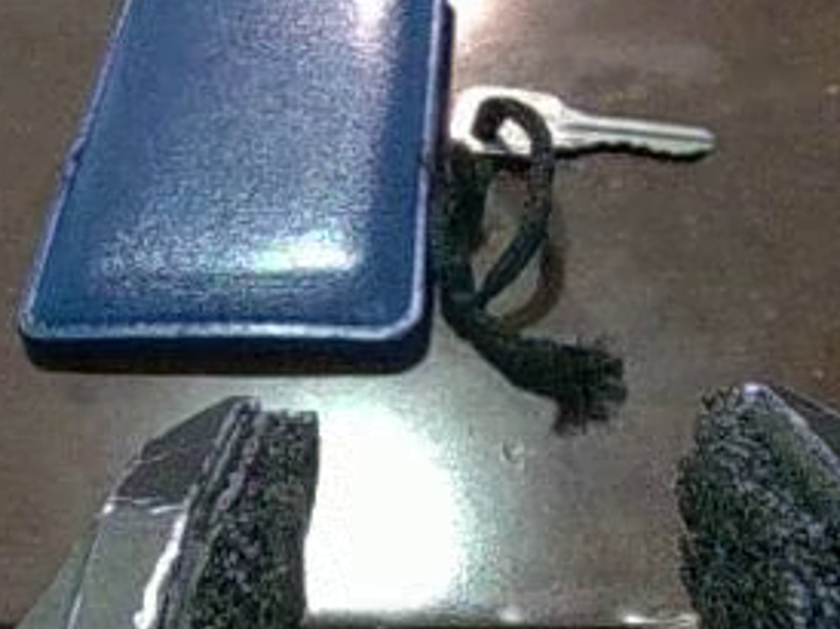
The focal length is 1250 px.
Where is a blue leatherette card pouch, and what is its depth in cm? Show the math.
Position in the image: (240, 210)
Edges: (70, 154), (435, 158)
Size in the image = √((435 - 70)² + (158 - 154)²) = 365 px
Actual size ≈ 6.9 cm
Distance from the camera = focal length × actual size / size in the image = 1250 × 6.9 / 365 = 23.6 cm
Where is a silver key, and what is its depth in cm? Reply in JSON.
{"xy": [580, 133], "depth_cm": 23.6}
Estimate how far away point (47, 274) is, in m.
0.217
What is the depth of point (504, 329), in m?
0.205
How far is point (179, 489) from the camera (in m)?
0.089
